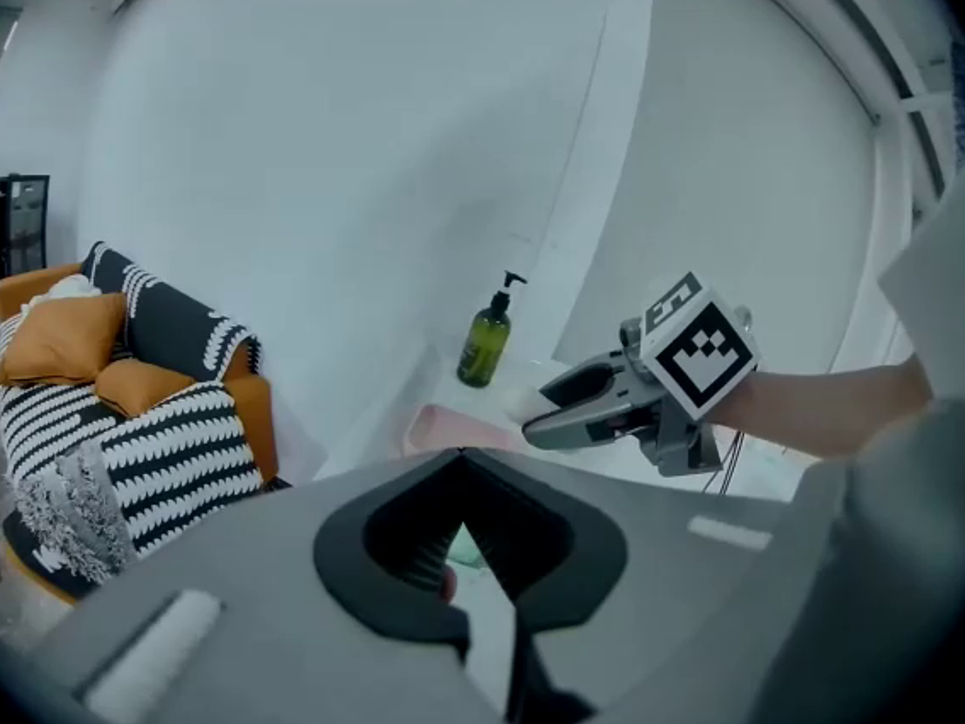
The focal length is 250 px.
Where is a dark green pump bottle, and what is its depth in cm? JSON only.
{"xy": [490, 330], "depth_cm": 37.4}
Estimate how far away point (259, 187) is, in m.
0.437
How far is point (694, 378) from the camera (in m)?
0.129
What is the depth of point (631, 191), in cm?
50.0
